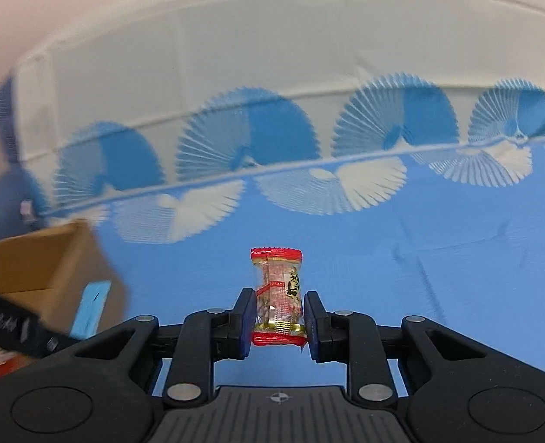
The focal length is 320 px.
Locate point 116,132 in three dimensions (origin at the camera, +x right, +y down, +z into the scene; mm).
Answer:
(-304, -171, 563)

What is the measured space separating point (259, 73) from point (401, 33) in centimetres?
27.9

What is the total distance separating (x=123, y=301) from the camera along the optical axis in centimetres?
40.1

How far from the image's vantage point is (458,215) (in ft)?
1.365

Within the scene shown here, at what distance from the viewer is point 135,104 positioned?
545 millimetres

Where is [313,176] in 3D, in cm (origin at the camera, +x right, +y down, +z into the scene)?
(7.3, -7.9, 57.4)

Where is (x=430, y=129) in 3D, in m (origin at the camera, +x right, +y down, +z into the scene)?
(0.309, -0.181, 0.568)

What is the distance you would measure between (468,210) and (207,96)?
47.4cm

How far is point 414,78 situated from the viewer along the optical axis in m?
0.530

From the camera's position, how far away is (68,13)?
56.0 centimetres

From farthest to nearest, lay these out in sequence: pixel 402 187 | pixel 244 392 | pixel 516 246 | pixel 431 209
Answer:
pixel 402 187
pixel 431 209
pixel 516 246
pixel 244 392

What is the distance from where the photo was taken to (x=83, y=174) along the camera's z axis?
0.591 meters

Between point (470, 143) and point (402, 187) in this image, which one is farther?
point (470, 143)

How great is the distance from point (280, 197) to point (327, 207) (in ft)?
0.286

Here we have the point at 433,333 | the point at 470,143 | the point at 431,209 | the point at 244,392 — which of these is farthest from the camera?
the point at 470,143

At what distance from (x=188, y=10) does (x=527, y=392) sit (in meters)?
0.636

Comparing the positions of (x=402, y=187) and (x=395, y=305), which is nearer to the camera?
(x=395, y=305)

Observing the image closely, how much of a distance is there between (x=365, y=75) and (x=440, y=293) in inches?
15.98

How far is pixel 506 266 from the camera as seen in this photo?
322 millimetres

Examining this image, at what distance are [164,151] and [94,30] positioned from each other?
29.7 cm

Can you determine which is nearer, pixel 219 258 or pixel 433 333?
pixel 433 333

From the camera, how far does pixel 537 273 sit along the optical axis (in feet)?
0.972

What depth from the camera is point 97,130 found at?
55.9 centimetres
